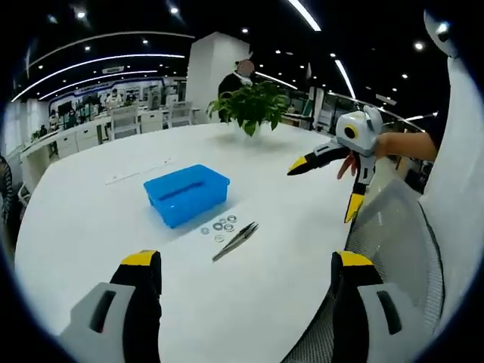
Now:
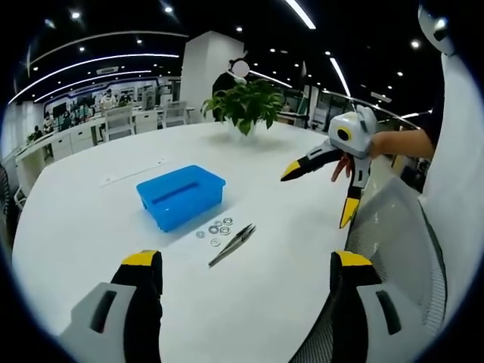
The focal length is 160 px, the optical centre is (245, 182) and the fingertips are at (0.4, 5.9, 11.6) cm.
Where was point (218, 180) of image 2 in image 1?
[222, 179]
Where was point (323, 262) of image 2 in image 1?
[325, 261]
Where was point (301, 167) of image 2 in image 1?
[308, 162]
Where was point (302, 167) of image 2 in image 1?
[309, 162]
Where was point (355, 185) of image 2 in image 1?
[360, 182]
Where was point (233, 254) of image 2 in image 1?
[236, 250]
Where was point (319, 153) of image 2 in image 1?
[326, 150]
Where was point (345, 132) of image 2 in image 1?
[352, 130]
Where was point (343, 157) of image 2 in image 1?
[349, 156]
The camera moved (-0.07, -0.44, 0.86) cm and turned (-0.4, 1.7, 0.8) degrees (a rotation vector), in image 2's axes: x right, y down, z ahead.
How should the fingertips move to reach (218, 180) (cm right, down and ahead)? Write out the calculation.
Same point in image 1: (222, 179)
Lens distortion: small
Corrected for the turn = (222, 179) rotated by (0.4, -1.7, -0.8) degrees = (217, 178)
Disparity in y = 178 - 180 = -2 px, too small to triangulate
Depth by eye ≈ 35.2 cm
Right of the camera ≈ -6.1 cm
Down from the camera ≈ -0.4 cm
From the fingertips = (right, down, depth) - fingertips = (-6.1, -0.4, 35.2) - (0.4, 5.9, 11.6) = (-6.5, -6.3, 23.6) cm
Between the fingers? no
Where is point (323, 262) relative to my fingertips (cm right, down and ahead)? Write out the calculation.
Same point in image 1: (325, 261)
Lens distortion: too large to triangulate
Depth by eye ≈ 23.7 cm
Right of the camera ≈ 14.0 cm
Down from the camera ≈ 14.4 cm
From the fingertips = (right, down, depth) - fingertips = (14.0, 14.4, 23.7) - (0.4, 5.9, 11.6) = (13.6, 8.5, 12.1) cm
Between the fingers? no
